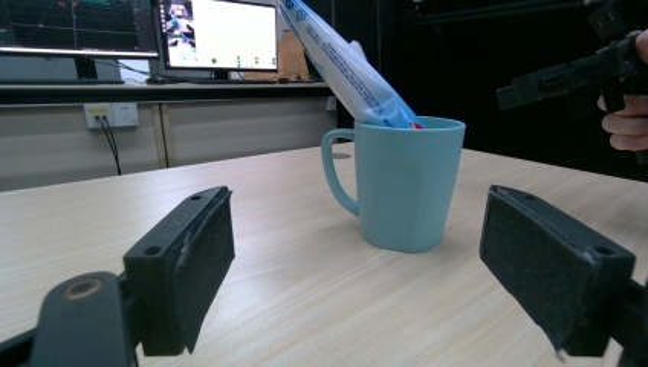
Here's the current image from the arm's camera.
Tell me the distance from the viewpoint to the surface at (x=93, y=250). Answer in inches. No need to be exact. 10 in
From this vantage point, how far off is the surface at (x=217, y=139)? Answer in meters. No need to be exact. 1.52 m
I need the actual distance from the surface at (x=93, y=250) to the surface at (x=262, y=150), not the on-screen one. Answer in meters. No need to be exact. 1.44 m
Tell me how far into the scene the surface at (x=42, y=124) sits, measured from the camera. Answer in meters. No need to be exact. 1.09 m
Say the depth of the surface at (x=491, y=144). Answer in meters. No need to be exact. 1.26 m
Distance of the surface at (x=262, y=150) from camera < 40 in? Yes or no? no
